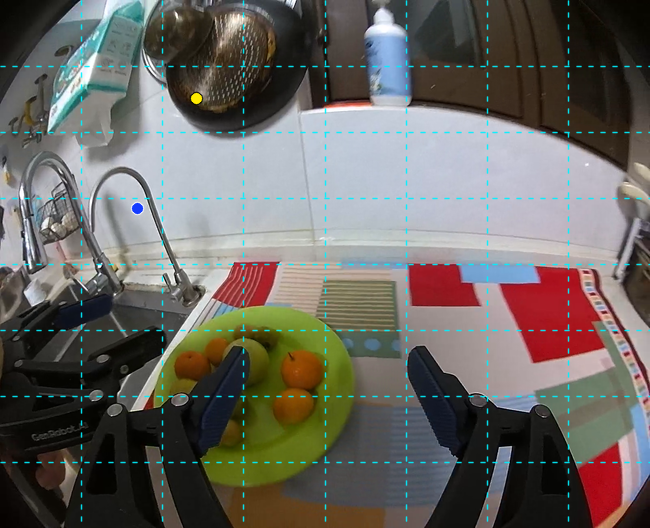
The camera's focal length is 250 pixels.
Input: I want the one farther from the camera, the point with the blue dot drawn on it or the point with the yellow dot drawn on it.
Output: point with the blue dot drawn on it
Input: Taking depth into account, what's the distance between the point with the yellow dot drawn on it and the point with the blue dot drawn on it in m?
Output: 0.299
